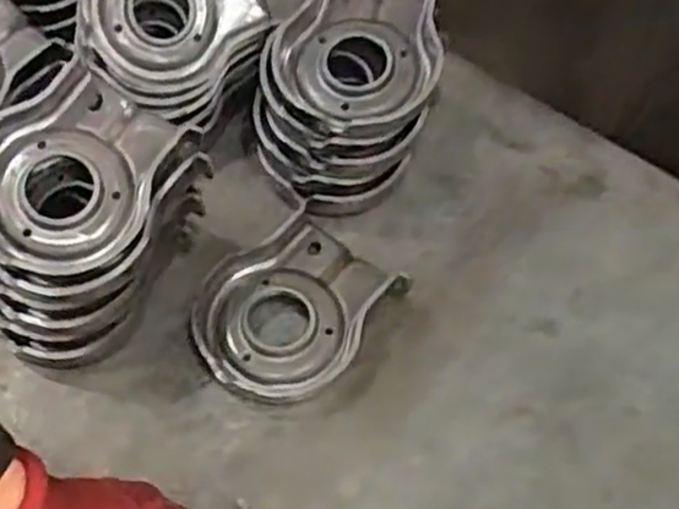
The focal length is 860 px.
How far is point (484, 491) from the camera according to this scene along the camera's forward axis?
0.509 m

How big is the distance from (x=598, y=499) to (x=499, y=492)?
56mm

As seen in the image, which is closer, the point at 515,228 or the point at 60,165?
the point at 60,165

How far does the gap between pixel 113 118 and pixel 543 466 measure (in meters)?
0.327

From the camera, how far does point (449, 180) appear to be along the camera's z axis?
0.616 meters

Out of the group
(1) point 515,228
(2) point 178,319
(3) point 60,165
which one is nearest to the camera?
(3) point 60,165

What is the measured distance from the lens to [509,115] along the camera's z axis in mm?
655

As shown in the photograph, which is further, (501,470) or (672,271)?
(672,271)

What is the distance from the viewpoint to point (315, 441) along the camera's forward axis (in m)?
0.510

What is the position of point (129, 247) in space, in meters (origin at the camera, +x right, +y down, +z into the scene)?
(-0.116, -0.004, 0.464)

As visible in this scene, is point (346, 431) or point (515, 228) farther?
point (515, 228)

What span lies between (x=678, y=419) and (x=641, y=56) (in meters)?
1.231

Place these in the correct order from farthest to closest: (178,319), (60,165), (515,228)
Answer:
(515,228), (178,319), (60,165)

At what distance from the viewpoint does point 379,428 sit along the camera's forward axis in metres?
0.520

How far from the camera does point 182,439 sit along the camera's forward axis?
1.652 ft

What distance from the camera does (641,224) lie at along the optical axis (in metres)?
0.614

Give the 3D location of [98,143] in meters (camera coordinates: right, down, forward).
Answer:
(-0.138, -0.063, 0.481)

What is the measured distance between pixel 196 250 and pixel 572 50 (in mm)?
1285

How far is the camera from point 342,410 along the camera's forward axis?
52.1 centimetres

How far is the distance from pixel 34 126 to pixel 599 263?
37.2 cm

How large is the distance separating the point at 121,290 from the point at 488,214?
266 mm

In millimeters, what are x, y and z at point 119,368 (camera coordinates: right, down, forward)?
(-138, 72, 525)

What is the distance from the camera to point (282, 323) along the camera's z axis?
55.2 centimetres
